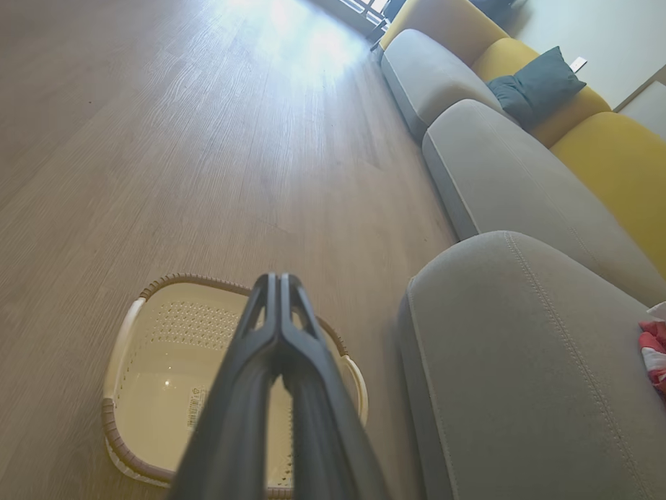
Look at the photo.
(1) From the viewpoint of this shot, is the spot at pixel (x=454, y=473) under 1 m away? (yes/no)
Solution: Yes
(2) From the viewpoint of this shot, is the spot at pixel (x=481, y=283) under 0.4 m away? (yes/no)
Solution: No
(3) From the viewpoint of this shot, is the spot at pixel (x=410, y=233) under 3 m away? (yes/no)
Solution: Yes
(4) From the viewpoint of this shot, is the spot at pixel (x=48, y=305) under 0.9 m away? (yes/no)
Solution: Yes
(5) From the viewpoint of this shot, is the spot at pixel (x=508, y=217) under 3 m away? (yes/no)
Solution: Yes
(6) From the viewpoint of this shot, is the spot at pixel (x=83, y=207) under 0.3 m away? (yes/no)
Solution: No
